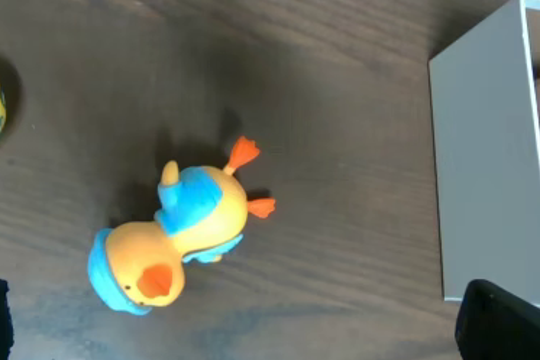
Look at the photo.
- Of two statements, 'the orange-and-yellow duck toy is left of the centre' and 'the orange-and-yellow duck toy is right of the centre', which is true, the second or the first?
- The first
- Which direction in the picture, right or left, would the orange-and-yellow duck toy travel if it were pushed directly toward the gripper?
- Right
